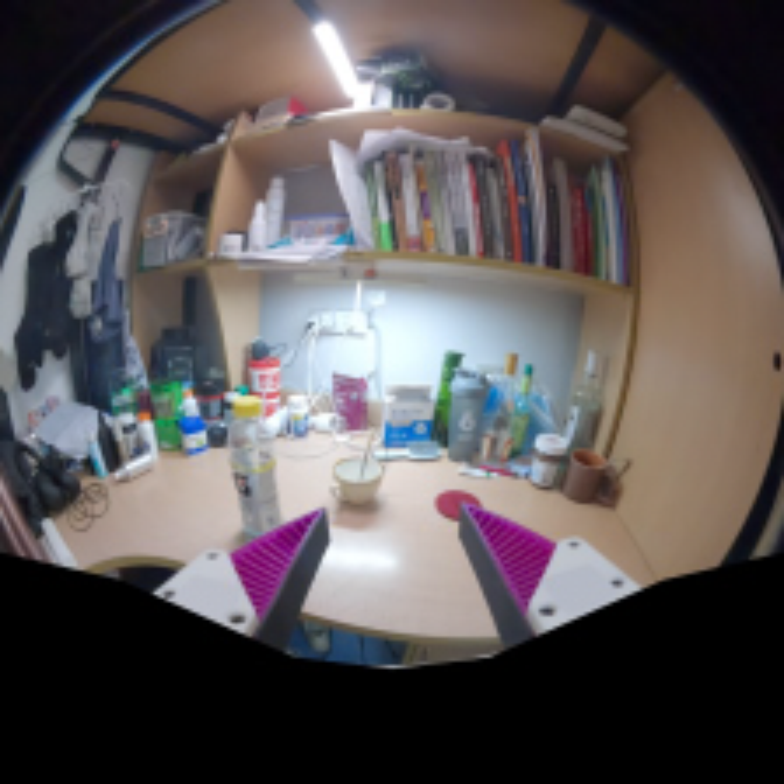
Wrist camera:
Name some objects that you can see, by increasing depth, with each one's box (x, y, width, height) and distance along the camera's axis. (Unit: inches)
clear plastic bottle: [228, 396, 56, 143], 14.9 in
book: [553, 158, 21, 112], 17.9 in
book: [511, 140, 25, 122], 19.3 in
white ceramic mug: [329, 458, 56, 46], 20.4 in
brown clay mug: [564, 448, 48, 56], 21.3 in
book: [444, 150, 25, 106], 21.4 in
book: [385, 150, 21, 102], 21.6 in
red round coaster: [434, 490, 49, 32], 22.7 in
book: [399, 154, 25, 98], 22.7 in
gray shaker bottle: [448, 368, 42, 94], 27.0 in
red white canister: [248, 357, 32, 39], 33.3 in
purple snack bag: [332, 374, 36, 56], 33.6 in

